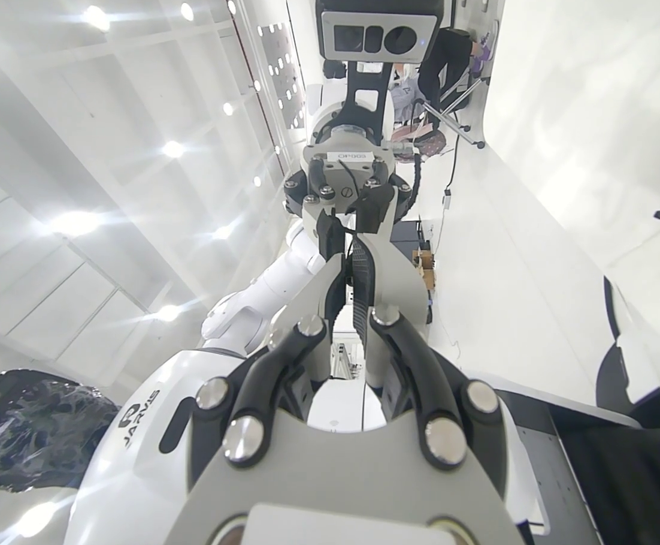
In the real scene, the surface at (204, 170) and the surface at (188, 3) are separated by two hundred ninety centimetres, point to point.
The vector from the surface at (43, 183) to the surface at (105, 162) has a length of seventy-two centimetres.
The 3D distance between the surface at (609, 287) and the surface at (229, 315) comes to one hundred forty-one centimetres.
